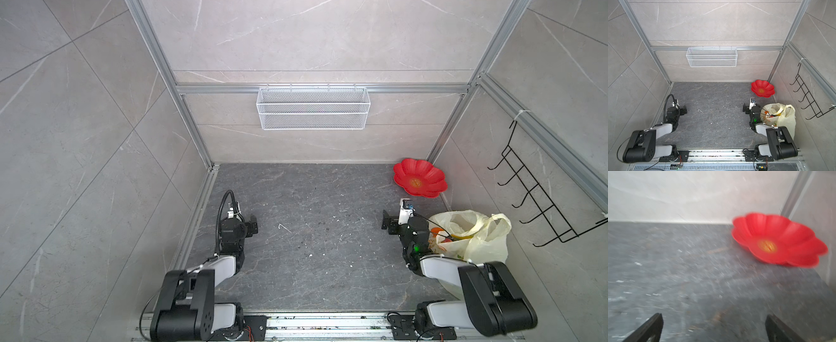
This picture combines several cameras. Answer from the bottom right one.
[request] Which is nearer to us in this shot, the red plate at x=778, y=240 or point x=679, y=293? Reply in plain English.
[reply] Between the red plate at x=778, y=240 and point x=679, y=293, the one closer to the camera is point x=679, y=293.
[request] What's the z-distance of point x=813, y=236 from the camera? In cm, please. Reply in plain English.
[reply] Point x=813, y=236 has a depth from the camera of 32.7 centimeters.
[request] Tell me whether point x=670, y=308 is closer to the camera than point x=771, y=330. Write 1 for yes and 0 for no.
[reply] 0
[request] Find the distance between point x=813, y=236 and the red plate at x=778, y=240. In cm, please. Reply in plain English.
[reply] Taking depth into account, point x=813, y=236 and the red plate at x=778, y=240 are 9.2 centimeters apart.
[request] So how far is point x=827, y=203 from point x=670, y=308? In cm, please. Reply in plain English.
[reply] Between point x=827, y=203 and point x=670, y=308, the distance is 48.7 centimeters.
